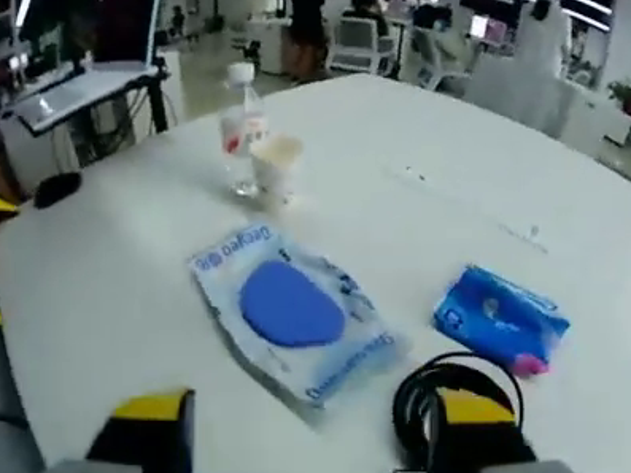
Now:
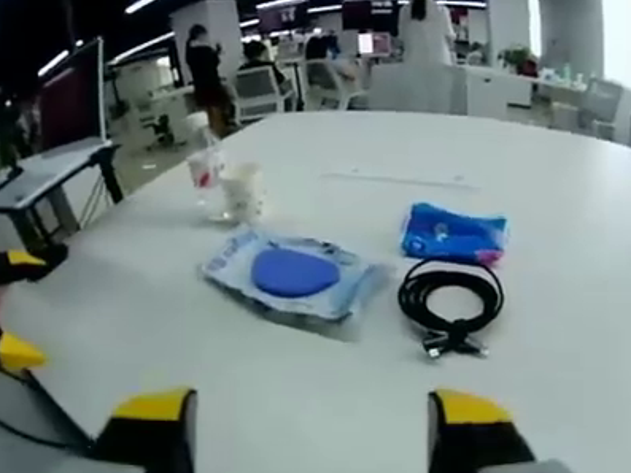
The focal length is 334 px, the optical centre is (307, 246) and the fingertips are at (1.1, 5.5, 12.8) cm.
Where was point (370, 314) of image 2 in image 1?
[355, 403]
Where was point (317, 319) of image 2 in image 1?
[288, 392]
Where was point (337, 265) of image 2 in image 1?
[345, 315]
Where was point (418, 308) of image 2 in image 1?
[410, 427]
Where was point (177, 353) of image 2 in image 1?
[129, 363]
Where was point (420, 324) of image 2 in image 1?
[403, 446]
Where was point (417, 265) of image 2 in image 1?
[438, 356]
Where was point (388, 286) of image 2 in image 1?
[393, 369]
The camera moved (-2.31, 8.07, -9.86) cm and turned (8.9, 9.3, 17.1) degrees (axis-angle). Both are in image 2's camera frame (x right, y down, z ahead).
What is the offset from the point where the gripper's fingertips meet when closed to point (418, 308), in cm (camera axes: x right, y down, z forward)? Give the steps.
Match in image 1: (410, 427)
Lens distortion: too large to triangulate
Depth: about 30.1 cm
Right of the camera: about 10.6 cm
Down from the camera: about 5.9 cm
Offset = (right, down, depth) - fingertips = (10.6, 5.9, 30.1) - (1.1, 5.5, 12.8) = (9.5, 0.4, 17.3) cm
Would the fingertips close on that exact spot? no
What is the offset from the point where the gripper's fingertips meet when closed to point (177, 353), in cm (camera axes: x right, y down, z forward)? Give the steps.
Match in image 1: (129, 363)
Lens distortion: too large to triangulate
Depth: about 30.9 cm
Right of the camera: about -13.3 cm
Down from the camera: about 10.9 cm
Offset = (right, down, depth) - fingertips = (-13.3, 10.9, 30.9) - (1.1, 5.5, 12.8) = (-14.4, 5.4, 18.1) cm
Would the fingertips close on that exact spot? no
